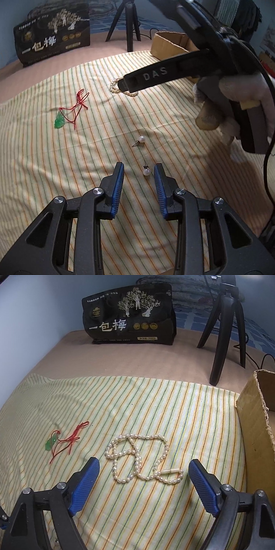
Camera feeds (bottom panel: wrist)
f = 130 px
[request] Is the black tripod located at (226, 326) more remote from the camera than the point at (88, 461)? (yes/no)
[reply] Yes.
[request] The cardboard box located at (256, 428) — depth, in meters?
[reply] 0.086
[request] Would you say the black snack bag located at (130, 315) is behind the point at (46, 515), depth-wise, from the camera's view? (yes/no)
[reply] Yes.
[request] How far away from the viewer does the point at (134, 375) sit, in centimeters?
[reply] 21.7
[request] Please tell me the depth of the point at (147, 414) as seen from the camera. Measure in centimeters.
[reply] 16.4
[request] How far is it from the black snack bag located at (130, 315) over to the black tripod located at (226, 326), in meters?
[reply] 0.203
